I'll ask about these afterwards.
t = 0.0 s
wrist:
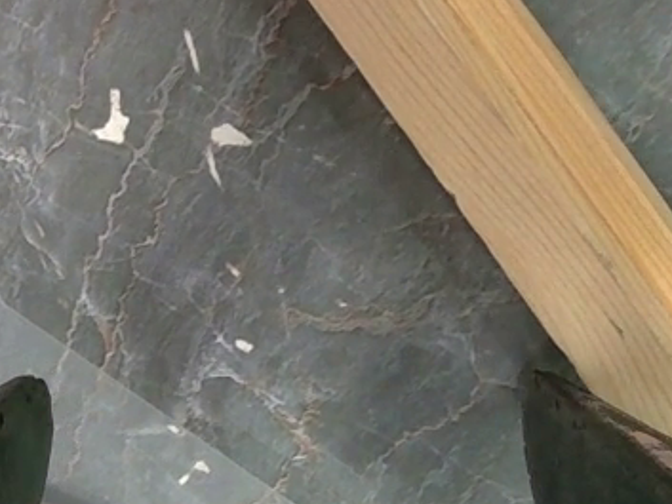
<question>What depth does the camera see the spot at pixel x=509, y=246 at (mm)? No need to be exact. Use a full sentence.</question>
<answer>The image puts the spot at pixel x=509, y=246 at a depth of 143 mm.</answer>
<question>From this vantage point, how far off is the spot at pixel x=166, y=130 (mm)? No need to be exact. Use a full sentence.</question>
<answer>The z-distance from the camera to the spot at pixel x=166, y=130 is 161 mm.</answer>
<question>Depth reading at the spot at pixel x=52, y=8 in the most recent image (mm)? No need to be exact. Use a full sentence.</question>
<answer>The spot at pixel x=52, y=8 in the most recent image appears at a camera distance of 162 mm.</answer>
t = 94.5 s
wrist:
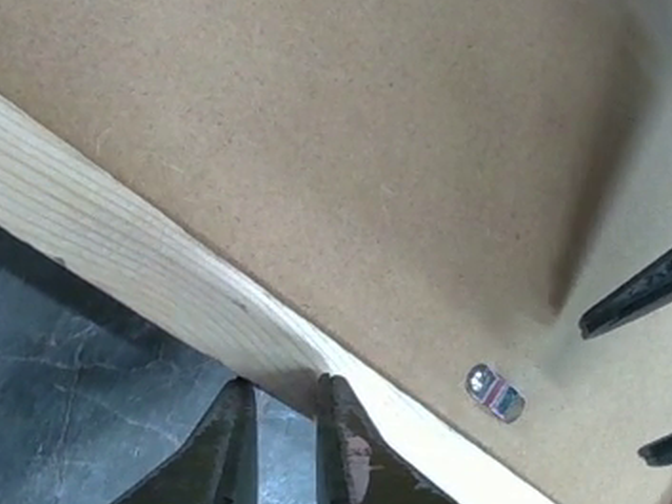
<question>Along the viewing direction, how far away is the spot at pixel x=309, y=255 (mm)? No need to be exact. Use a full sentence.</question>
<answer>The camera's distance to the spot at pixel x=309, y=255 comes out to 152 mm.</answer>
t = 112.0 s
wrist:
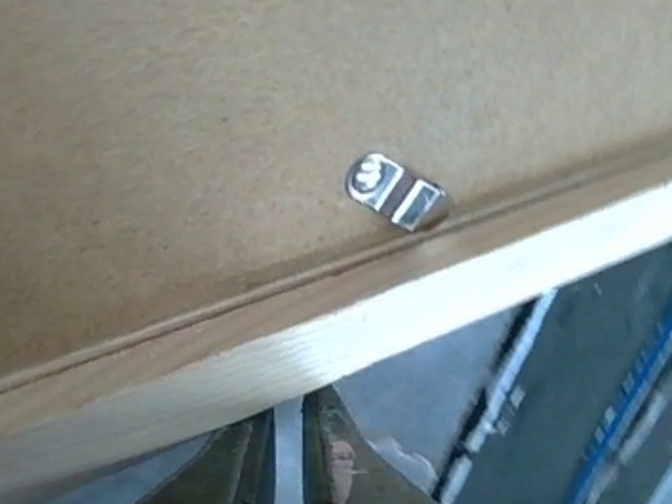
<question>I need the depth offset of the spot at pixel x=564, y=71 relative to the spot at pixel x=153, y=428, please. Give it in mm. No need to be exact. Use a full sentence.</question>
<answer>Relative to the camera, the spot at pixel x=564, y=71 is deeper than the spot at pixel x=153, y=428 by 21 mm.</answer>
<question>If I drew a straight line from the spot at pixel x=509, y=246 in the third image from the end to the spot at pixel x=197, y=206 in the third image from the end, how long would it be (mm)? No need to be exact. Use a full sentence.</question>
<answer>The segment joining the spot at pixel x=509, y=246 in the third image from the end and the spot at pixel x=197, y=206 in the third image from the end has a length of 61 mm.</answer>
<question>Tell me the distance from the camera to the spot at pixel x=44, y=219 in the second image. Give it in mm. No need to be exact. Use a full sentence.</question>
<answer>The image puts the spot at pixel x=44, y=219 in the second image at a depth of 112 mm.</answer>
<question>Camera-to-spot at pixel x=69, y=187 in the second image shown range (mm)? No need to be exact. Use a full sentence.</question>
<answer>The spot at pixel x=69, y=187 in the second image shown appears at a camera distance of 113 mm.</answer>
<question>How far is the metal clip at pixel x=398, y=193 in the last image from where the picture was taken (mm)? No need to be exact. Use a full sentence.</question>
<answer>Along the camera's viewing axis, the metal clip at pixel x=398, y=193 in the last image is 136 mm out.</answer>
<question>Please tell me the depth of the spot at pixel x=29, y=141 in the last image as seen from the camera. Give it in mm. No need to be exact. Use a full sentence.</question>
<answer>From the lens, the spot at pixel x=29, y=141 in the last image is about 96 mm away.</answer>
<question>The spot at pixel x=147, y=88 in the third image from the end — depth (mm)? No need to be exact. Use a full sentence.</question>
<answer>From the lens, the spot at pixel x=147, y=88 in the third image from the end is about 160 mm away.</answer>
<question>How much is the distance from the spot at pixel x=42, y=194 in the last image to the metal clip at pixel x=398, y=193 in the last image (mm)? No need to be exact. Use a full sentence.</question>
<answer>Measured in 3D, the distance from the spot at pixel x=42, y=194 in the last image to the metal clip at pixel x=398, y=193 in the last image is 59 mm.</answer>
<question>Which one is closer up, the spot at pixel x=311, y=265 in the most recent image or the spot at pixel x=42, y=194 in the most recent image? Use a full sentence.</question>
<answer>Between the spot at pixel x=311, y=265 in the most recent image and the spot at pixel x=42, y=194 in the most recent image, the one more in the foreground is the spot at pixel x=42, y=194 in the most recent image.</answer>
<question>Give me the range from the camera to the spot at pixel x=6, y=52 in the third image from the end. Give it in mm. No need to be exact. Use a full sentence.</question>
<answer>The estimated depth of the spot at pixel x=6, y=52 in the third image from the end from the camera is 167 mm.</answer>
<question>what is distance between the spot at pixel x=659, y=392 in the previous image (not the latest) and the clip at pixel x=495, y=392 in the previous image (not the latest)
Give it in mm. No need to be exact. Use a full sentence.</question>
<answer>The spot at pixel x=659, y=392 in the previous image (not the latest) and the clip at pixel x=495, y=392 in the previous image (not the latest) sit about 72 mm from each other.</answer>
